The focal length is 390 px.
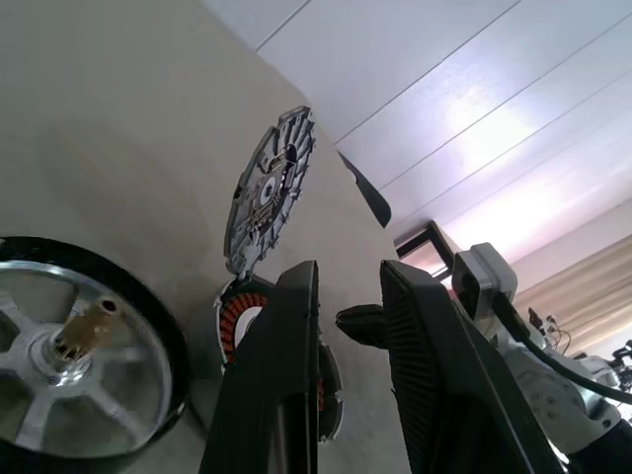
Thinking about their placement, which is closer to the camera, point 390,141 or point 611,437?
point 611,437

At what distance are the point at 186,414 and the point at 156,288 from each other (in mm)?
60

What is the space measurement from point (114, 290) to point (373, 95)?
853 millimetres

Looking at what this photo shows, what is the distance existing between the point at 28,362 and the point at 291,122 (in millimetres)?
141

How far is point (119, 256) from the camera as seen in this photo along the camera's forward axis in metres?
0.178

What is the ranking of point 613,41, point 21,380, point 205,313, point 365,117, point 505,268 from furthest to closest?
point 613,41, point 365,117, point 505,268, point 205,313, point 21,380

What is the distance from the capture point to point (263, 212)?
199 mm

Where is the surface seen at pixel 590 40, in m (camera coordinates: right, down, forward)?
(0.752, -0.541, 1.043)

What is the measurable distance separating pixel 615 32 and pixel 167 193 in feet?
4.421

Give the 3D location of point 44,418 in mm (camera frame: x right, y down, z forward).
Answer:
(-81, 54, 114)

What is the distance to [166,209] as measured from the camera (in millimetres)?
227

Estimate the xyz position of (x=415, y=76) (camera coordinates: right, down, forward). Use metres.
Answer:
(0.235, -0.381, 0.906)

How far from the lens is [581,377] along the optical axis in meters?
0.260

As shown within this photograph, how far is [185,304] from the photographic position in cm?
19.5

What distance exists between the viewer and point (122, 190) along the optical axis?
20.5 centimetres

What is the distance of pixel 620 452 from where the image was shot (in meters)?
0.275

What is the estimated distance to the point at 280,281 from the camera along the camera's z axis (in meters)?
0.085

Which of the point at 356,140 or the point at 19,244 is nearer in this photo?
the point at 19,244

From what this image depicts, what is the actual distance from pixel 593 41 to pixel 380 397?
123.0 cm

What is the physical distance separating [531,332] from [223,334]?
0.701ft

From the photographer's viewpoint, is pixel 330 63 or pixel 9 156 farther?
pixel 330 63

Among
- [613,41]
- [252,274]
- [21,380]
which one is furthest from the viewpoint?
[613,41]

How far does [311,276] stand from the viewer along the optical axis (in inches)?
3.46
